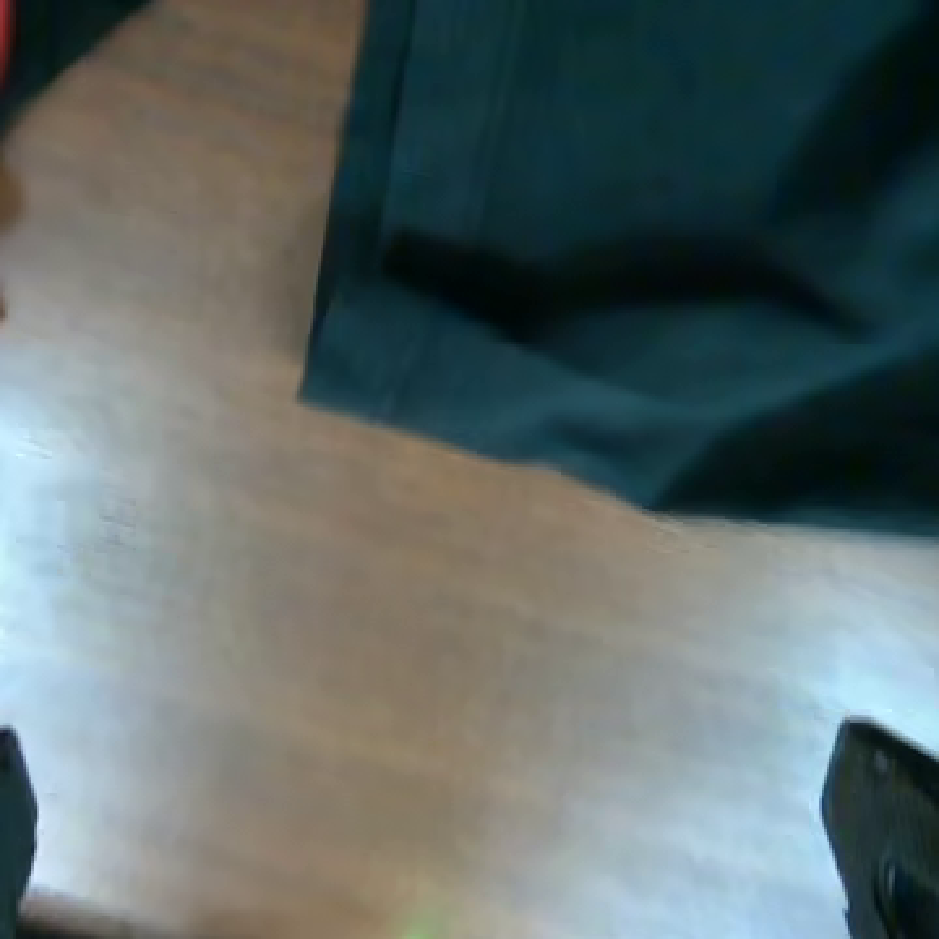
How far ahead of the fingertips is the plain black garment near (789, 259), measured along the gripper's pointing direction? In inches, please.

Around 4.9in forward.

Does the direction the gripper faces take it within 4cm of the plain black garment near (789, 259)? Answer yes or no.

No.

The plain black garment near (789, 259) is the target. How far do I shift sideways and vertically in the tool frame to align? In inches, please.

Go 3.2in right and 1.2in up.

